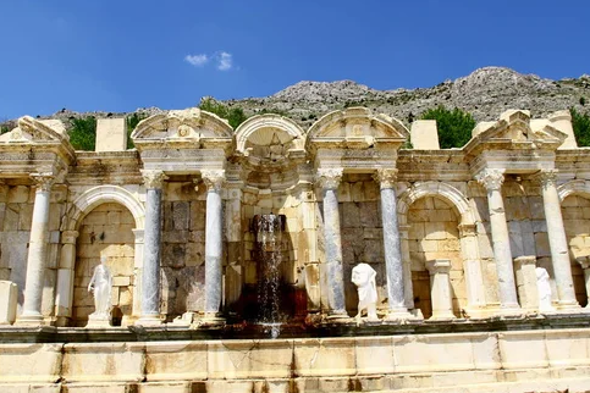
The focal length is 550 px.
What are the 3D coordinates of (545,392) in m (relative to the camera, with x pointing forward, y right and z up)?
(8.92, 3.95, -3.10)

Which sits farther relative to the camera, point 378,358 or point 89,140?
point 89,140

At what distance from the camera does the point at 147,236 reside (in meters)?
15.5

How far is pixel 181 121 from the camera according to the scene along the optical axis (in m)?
16.1

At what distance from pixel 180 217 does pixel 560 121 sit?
1317cm

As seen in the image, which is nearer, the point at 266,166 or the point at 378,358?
the point at 378,358

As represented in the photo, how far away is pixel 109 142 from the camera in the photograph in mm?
17444

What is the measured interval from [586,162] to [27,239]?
58.5 ft

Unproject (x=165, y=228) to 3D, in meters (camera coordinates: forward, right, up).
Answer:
(16.87, -4.02, -1.00)

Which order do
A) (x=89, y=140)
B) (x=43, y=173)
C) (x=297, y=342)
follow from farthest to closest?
(x=89, y=140) > (x=43, y=173) > (x=297, y=342)

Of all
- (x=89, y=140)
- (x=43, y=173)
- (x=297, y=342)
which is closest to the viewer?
(x=297, y=342)

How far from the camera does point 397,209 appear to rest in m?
17.4

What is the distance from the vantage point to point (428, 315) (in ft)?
56.7

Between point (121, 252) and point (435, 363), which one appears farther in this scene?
point (121, 252)

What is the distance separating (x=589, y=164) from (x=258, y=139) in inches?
427

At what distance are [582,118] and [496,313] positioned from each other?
34534 millimetres

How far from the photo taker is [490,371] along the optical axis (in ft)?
30.4

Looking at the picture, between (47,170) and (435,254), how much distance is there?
12.2 metres

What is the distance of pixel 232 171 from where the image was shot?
1711cm

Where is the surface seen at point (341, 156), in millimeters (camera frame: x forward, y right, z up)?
(16410, 1372, 1182)

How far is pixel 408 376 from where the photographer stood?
29.2 feet

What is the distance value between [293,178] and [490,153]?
19.8 feet

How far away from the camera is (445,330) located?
50.4ft
